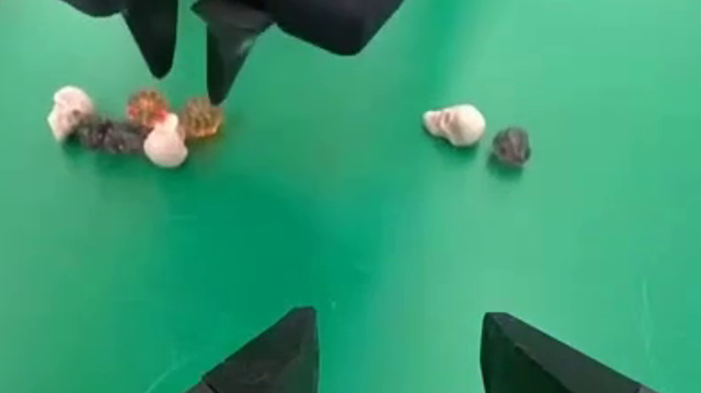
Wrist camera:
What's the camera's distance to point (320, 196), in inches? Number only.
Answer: 12.4
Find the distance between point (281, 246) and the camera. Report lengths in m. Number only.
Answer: 0.296
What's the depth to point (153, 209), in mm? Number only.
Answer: 310
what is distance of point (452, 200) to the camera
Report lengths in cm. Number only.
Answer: 31.5
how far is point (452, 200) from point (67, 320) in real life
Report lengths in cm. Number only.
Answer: 20.1
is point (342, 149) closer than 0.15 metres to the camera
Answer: No
